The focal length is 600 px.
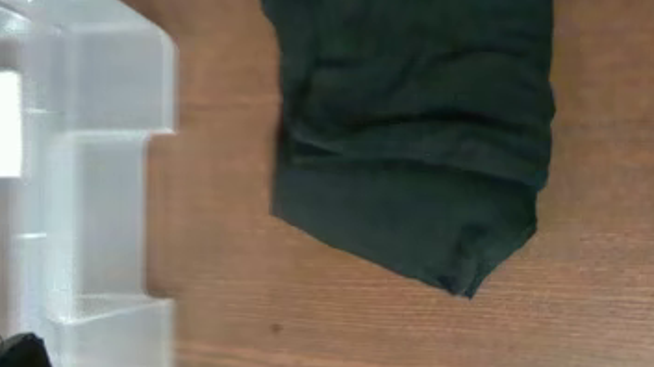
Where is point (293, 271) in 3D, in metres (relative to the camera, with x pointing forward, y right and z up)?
(0.359, -0.019, -0.051)

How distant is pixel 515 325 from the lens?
32.4 centimetres

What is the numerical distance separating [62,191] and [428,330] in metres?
0.203

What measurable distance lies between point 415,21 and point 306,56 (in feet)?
0.210

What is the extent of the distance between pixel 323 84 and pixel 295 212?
0.075 metres

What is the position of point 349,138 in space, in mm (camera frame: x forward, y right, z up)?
(317, 12, 24)

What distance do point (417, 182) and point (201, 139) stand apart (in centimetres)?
14.3

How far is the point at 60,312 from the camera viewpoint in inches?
10.59

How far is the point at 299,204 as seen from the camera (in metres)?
0.343

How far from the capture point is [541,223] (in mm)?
320

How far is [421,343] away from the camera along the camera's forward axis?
33.8cm

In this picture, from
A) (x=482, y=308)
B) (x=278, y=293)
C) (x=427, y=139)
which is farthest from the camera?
(x=278, y=293)

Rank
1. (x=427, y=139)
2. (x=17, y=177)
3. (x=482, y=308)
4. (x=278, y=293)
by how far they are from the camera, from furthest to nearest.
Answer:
(x=17, y=177), (x=278, y=293), (x=482, y=308), (x=427, y=139)

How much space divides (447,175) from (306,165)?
7.7cm

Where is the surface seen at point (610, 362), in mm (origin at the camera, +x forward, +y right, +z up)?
(311, 146, -92)

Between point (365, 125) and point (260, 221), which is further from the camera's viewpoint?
point (260, 221)

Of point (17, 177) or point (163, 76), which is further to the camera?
point (17, 177)

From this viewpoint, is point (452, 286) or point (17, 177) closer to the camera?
point (452, 286)

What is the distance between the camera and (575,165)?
316mm

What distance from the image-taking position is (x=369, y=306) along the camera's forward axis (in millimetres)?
346

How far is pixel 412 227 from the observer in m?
0.322

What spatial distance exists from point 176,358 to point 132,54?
0.638 feet

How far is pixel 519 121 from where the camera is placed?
30.0 cm
